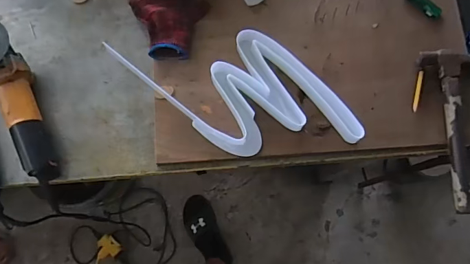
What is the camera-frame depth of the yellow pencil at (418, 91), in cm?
70.3
